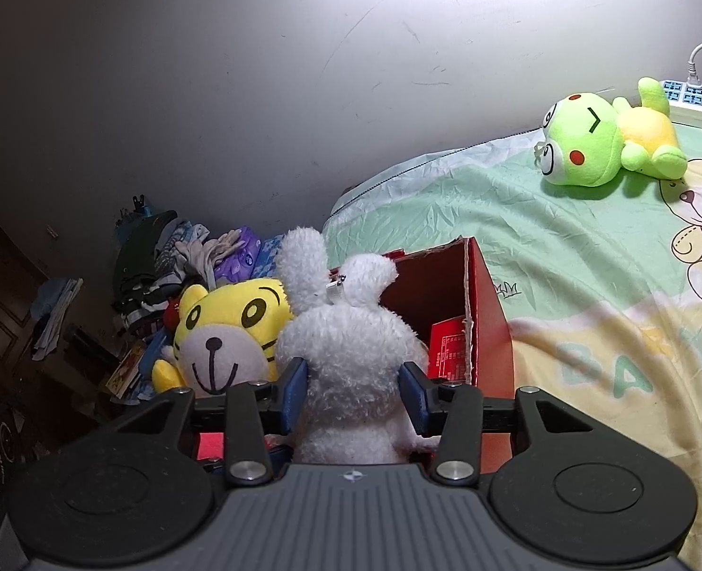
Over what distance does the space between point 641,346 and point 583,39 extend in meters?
0.458

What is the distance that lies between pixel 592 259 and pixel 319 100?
1.672 feet

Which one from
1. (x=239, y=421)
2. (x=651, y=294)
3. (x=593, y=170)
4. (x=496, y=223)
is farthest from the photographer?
(x=496, y=223)

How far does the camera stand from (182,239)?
2.447 feet

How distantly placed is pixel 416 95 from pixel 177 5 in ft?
1.602

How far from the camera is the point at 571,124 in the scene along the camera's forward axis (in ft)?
1.054

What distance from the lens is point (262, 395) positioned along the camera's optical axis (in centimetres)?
10.2

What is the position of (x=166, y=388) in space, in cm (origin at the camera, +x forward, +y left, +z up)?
(23.2, 13.9, -7.8)

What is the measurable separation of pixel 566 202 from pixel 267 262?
544mm

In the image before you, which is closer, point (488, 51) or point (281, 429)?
point (281, 429)

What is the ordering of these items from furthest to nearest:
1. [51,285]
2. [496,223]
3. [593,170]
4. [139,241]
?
[51,285]
[139,241]
[496,223]
[593,170]

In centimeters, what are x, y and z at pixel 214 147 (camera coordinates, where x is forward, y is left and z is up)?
(70.1, 30.5, 30.6)

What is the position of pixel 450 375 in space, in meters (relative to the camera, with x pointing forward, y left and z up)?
(0.216, -0.064, -0.058)

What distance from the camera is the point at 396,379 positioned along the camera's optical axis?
133mm

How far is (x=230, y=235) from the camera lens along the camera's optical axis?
67.9 centimetres

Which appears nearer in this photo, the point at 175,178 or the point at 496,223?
the point at 496,223

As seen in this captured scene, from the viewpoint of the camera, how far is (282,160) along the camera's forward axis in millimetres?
691

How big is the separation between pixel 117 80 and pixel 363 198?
0.667 meters

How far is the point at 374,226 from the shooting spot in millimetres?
544

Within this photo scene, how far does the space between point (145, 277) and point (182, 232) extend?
0.143m

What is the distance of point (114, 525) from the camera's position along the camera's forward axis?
36mm

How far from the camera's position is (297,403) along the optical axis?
0.112 meters

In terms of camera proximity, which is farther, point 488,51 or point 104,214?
point 104,214
